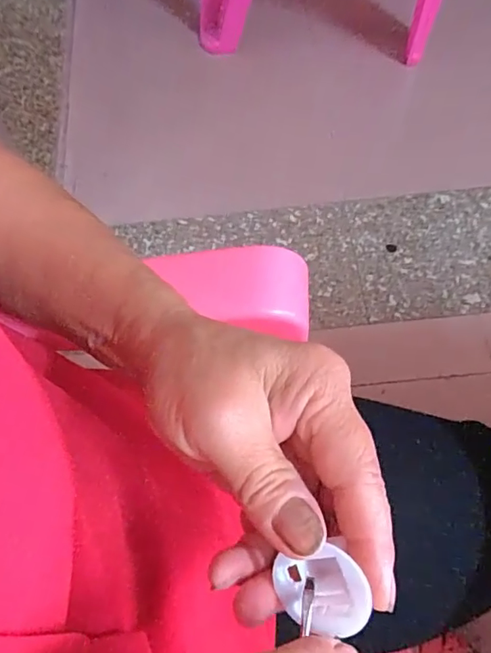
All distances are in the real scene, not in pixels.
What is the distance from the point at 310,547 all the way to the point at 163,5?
1349 mm

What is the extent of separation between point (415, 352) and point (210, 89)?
43.59 inches

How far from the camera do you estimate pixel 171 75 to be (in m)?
1.46

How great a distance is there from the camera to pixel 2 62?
3.398 ft

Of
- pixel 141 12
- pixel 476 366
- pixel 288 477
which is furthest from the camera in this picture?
pixel 141 12

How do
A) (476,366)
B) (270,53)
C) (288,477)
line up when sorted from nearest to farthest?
(288,477) → (476,366) → (270,53)

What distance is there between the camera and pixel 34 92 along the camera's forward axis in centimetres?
99.5

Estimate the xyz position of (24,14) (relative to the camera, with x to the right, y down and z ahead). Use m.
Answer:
(-0.459, -0.644, 1.065)

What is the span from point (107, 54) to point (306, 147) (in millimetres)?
637

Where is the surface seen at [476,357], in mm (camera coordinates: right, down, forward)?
(355, 51, 809)

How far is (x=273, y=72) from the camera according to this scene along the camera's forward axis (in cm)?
144.7

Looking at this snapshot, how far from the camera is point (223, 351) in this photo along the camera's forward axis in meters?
0.18

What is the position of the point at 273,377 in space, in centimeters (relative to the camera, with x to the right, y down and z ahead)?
(0.9, 1.8, 17.7)

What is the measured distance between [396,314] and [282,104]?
36.36 inches

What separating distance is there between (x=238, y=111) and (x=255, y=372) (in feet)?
5.05

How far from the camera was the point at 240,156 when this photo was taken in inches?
66.10

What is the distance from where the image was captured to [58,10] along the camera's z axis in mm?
1079

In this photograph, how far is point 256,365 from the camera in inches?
7.01

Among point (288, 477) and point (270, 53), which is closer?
point (288, 477)

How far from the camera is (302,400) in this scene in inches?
6.89

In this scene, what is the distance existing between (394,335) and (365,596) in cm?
69.2

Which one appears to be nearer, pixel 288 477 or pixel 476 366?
pixel 288 477

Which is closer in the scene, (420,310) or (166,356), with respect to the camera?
(166,356)
